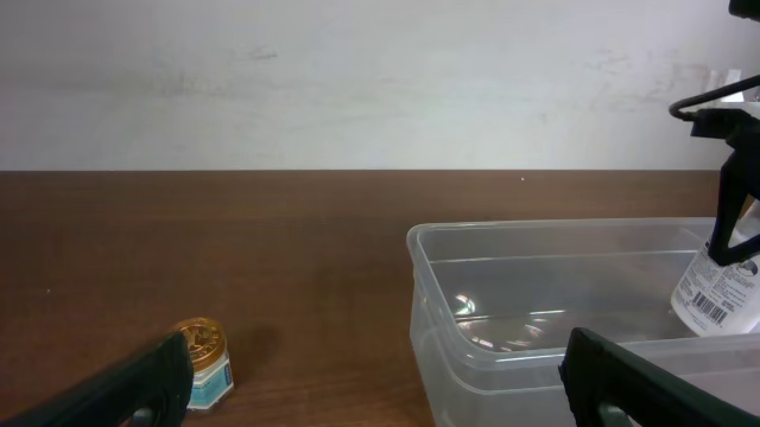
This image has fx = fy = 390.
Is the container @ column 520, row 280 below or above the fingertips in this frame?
Above
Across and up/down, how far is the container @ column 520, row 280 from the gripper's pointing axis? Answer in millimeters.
121 mm right and 126 mm down
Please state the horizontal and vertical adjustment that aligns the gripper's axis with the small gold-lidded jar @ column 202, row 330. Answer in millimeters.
116 mm left and 105 mm down
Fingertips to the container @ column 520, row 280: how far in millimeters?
About 267 mm
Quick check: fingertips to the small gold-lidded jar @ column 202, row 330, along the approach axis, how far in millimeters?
About 119 mm
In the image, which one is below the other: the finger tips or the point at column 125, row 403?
The point at column 125, row 403
